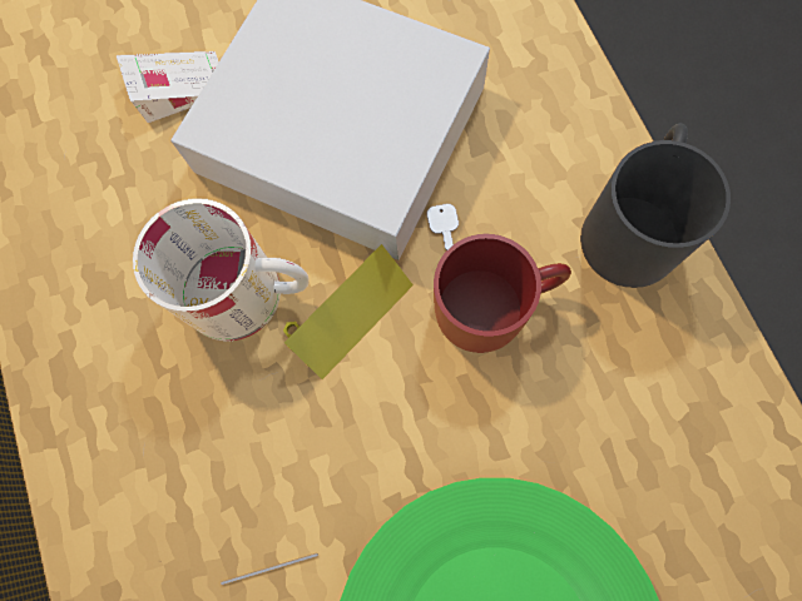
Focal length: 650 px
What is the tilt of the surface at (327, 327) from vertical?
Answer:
41 degrees
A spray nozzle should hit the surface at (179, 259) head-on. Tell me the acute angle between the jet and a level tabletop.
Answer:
0 degrees
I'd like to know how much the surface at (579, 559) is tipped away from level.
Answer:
14 degrees
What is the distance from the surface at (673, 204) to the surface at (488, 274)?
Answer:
16.2 cm
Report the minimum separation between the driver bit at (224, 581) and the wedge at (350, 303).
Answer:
13.1 cm
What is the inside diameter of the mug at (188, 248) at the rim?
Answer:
7.8 cm
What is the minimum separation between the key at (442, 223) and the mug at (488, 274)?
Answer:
1.3 cm
